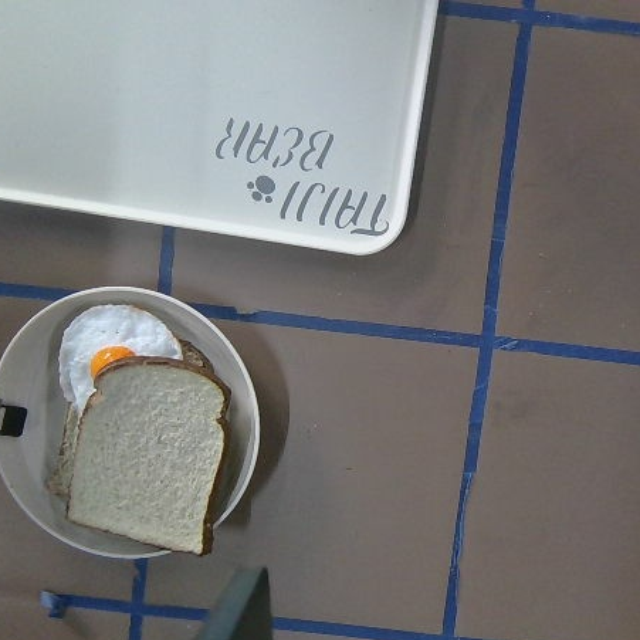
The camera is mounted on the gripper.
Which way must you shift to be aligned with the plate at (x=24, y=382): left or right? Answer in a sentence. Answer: In the photo, the plate at (x=24, y=382) is found to the left of the gripper.
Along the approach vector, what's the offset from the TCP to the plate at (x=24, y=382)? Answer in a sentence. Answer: For the fingertips to be even with the plate at (x=24, y=382), the arm must advance 317 millimetres.
